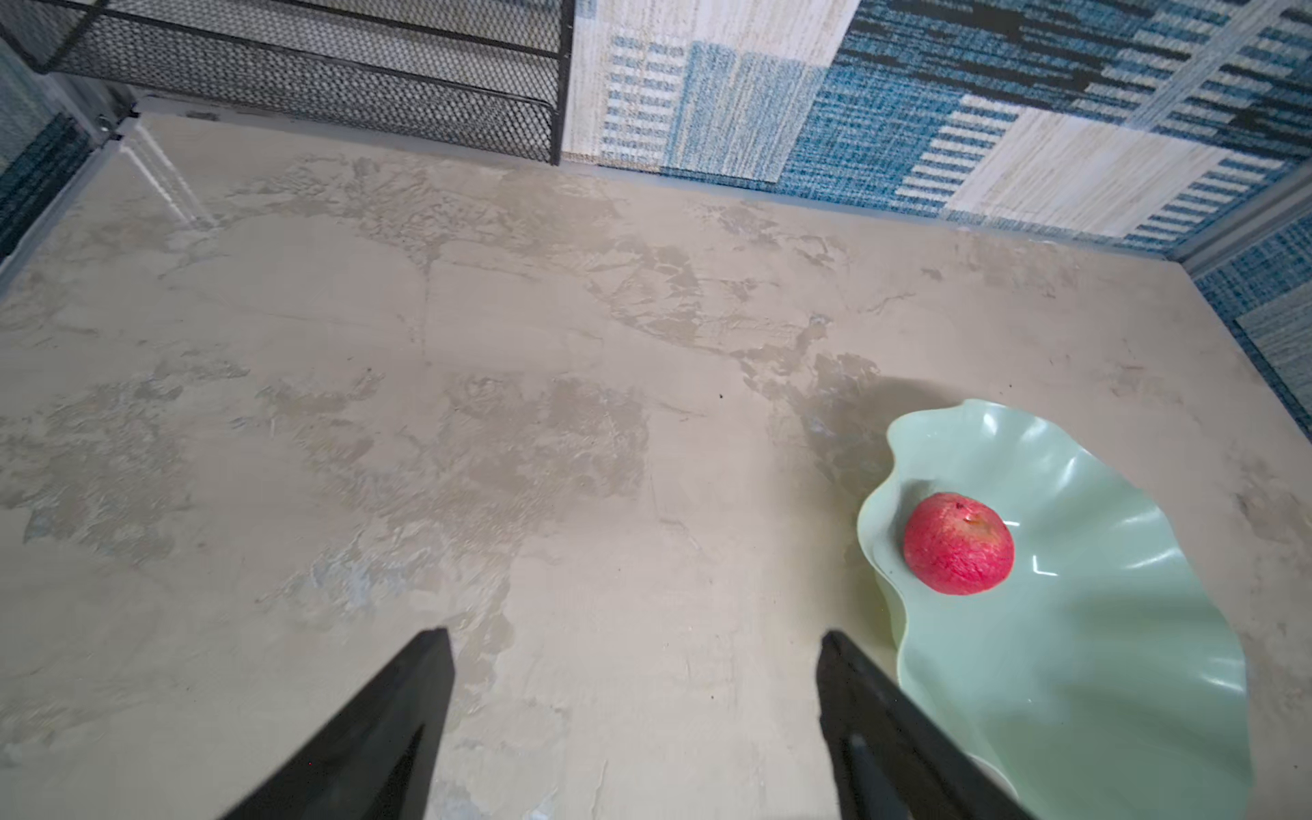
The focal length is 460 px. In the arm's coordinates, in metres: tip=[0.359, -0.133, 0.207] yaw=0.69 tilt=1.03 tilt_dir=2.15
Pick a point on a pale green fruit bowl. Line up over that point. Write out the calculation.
Pale green fruit bowl: at (1077, 673)
Going straight down, the gripper lands at: (565, 689)
Gap right in the picture: about 0.325 m
Gap up in the picture: about 0.006 m
Picture right, in the arm's axes = (cos(yaw), sin(yaw)) = (cos(0.69), sin(0.69)) = (0.771, 0.637)
Picture up, in the arm's axes = (-sin(yaw), cos(yaw)) = (-0.637, 0.771)
Move = gap right * picture right + gap up * picture up = 0.325 * (0.771, 0.637) + 0.006 * (-0.637, 0.771) = (0.247, 0.212) m
Goal = tip + move = (0.359, -0.133) + (0.247, 0.212) = (0.606, 0.079) m
Distance to move = sqrt(0.247^2 + 0.212^2) = 0.326 m
Lined up before the move (within 0.02 m)? 0.326 >= 0.02, so no
